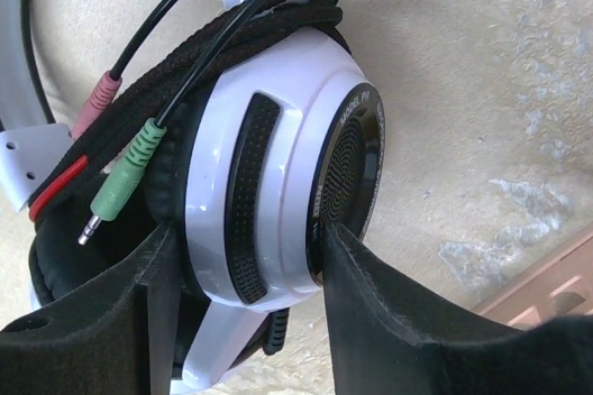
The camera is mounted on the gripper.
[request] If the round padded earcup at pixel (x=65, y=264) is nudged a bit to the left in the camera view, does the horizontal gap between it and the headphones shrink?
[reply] no
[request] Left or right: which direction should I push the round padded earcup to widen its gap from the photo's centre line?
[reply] left
